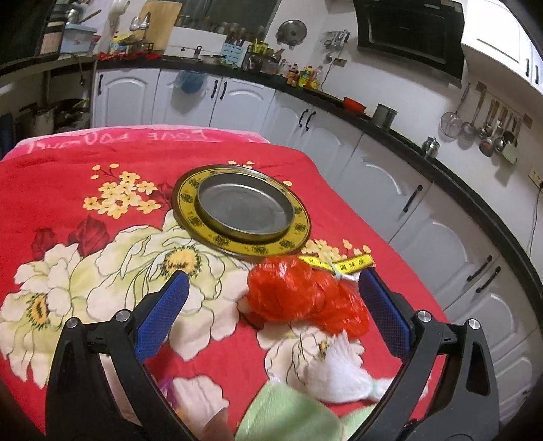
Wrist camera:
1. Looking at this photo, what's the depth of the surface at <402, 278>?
29 centimeters from the camera.
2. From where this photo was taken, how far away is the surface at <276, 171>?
I'd estimate 40 centimeters.
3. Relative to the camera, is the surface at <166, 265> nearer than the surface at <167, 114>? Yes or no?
Yes.
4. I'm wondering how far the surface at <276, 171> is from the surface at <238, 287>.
My estimate is 27 centimeters.
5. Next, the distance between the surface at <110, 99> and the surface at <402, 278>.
That's roughly 153 centimeters.
